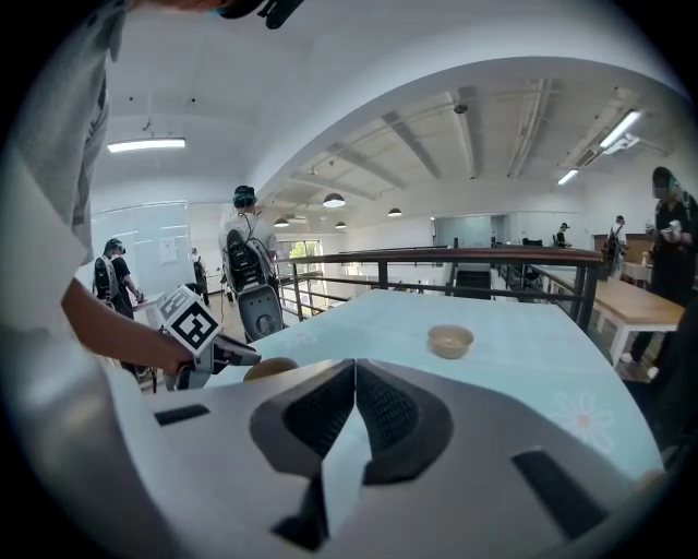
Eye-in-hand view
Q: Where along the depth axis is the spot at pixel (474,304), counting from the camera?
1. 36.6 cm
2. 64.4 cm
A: 2. 64.4 cm
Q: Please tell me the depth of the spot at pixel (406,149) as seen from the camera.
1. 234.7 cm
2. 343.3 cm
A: 2. 343.3 cm
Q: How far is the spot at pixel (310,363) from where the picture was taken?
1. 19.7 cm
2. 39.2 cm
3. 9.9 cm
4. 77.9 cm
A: 2. 39.2 cm
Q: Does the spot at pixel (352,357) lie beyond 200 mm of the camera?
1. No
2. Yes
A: 2. Yes
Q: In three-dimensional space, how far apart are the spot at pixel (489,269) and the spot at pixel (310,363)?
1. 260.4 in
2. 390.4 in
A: 1. 260.4 in
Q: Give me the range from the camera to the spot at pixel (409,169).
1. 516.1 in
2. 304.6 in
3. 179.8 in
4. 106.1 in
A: 3. 179.8 in
